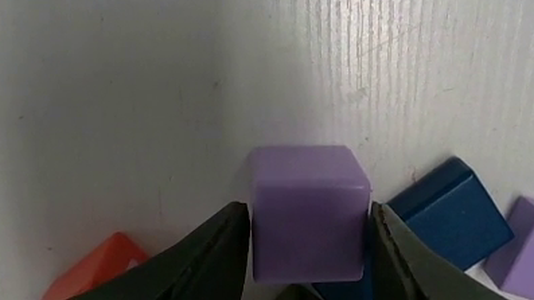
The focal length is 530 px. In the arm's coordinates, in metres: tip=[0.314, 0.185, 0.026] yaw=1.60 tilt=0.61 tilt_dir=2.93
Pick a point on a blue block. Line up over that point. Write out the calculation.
Blue block: at (447, 206)
Going straight down, the gripper lands at: (307, 215)
Offset right in the picture ≈ 0.042 m
Offset up in the picture ≈ 0.000 m
Picture right, in the arm's axes = (cos(yaw), sin(yaw)) = (cos(1.60), sin(1.60)) = (-0.029, 1.000)
Picture up, in the arm's axes = (-sin(yaw), cos(yaw)) = (-1.000, -0.029)
Move = offset right × picture right + offset up × picture up = 0.042 × (-0.029, 1.000) + 0.000 × (-1.000, -0.029) = (-0.001, 0.042) m
New position = tip + move = (0.314, 0.185) + (-0.001, 0.042) = (0.313, 0.227) m
Distance to move = √((-0.001)² + 0.042²) = 0.042 m
Lined up before the move (within 0.02 m)? 0.042 ≥ 0.02, so no
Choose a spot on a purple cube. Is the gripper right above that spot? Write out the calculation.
Purple cube: at (310, 190)
Going straight down, the gripper lands at: (307, 215)
Offset right in the picture ≈ -0.001 m
Offset up in the picture ≈ 0.013 m
Picture right, in the arm's axes = (cos(yaw), sin(yaw)) = (cos(1.60), sin(1.60)) = (-0.029, 1.000)
Picture up, in the arm's axes = (-sin(yaw), cos(yaw)) = (-1.000, -0.029)
Move = offset right × picture right + offset up × picture up = -0.001 × (-0.029, 1.000) + 0.013 × (-1.000, -0.029) = (-0.013, -0.001) m
New position = tip + move = (0.314, 0.185) + (-0.013, -0.001) = (0.301, 0.184) m
Distance to move = √((-0.013)² + (-0.001)²) = 0.013 m
Lined up (within 0.02 m)? 0.013 < 0.02, so yes
